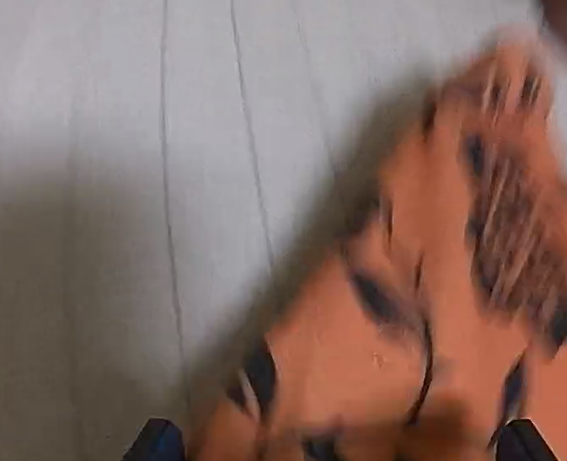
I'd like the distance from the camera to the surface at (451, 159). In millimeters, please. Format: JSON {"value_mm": 180}
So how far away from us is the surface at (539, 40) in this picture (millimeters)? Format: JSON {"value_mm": 363}
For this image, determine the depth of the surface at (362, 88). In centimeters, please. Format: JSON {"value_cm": 24.2}
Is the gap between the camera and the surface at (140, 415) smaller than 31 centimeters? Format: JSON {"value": true}
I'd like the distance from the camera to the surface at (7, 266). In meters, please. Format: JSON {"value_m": 0.149}
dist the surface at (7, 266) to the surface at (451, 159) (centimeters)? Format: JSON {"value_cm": 15.6}
